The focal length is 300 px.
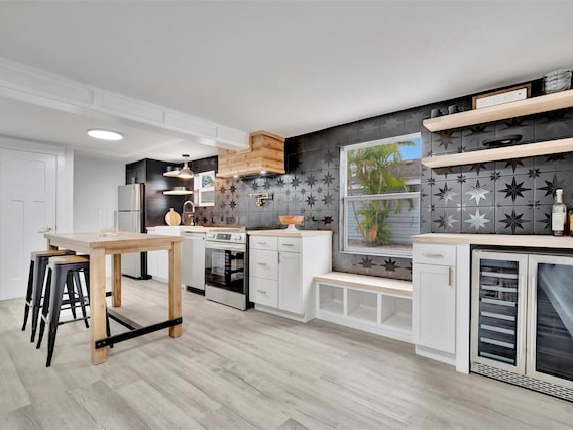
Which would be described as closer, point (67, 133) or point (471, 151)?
point (471, 151)

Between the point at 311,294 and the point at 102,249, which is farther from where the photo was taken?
the point at 311,294

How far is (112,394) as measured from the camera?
1.90 m

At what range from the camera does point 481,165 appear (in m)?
2.67

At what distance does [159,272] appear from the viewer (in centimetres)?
510

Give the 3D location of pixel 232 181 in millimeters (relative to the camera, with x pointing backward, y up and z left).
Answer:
(-4945, 565, 902)

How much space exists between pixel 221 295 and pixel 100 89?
2.64m

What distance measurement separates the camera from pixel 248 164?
4.05 metres

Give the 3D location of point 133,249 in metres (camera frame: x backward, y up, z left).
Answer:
(-2.55, -0.30, 1.32)

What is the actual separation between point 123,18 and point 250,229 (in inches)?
117

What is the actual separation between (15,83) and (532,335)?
4078mm

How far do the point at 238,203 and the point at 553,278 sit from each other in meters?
3.92

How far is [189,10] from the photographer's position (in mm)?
1646

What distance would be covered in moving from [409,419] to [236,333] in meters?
1.71

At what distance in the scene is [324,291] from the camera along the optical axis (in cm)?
353

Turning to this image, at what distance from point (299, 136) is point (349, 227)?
4.72 feet

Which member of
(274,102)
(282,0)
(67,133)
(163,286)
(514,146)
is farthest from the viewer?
(163,286)

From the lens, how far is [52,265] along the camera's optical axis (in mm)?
2391

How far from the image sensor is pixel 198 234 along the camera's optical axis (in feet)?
14.4

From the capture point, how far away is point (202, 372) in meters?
2.17

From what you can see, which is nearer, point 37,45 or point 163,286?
point 37,45

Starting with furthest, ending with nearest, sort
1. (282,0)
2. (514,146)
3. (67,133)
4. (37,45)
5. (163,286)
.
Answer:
(163,286)
(67,133)
(514,146)
(37,45)
(282,0)

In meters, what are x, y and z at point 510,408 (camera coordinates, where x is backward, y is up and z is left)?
(-1.78, -1.16, -1.35)
